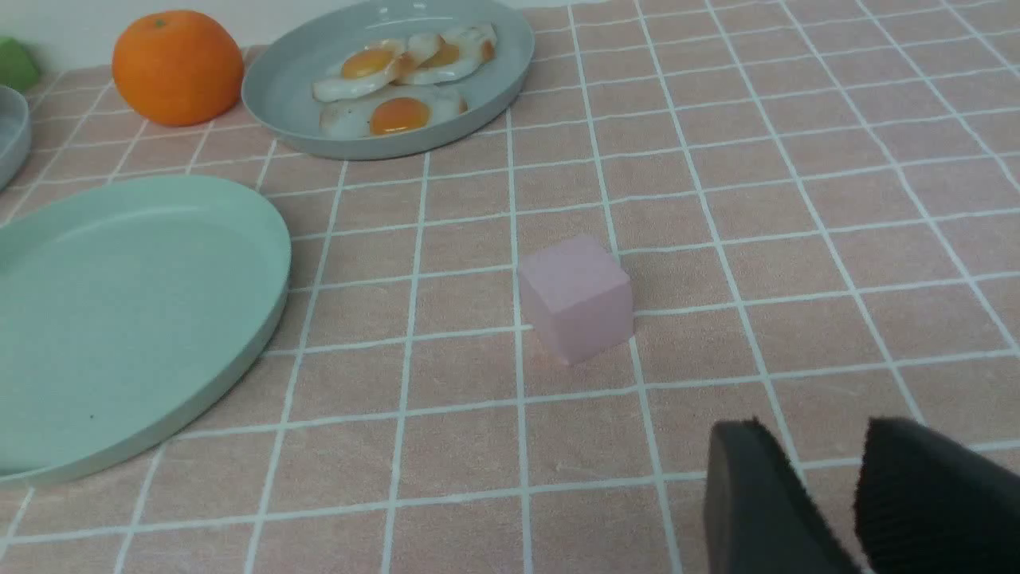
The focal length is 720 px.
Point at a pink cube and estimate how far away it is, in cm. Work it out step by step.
Pixel: (576, 296)
Edges: (556, 245), (599, 352)
Size in pixels = √((599 − 556)² + (352 − 245)²) = 115 px
Real size ≈ 4.7 cm
Distance = focal length × real size / size in pixels = 720 × 4.7 / 115 = 29.4 cm
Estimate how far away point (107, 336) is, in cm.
33.3
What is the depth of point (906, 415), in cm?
26.1
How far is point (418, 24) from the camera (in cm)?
52.5
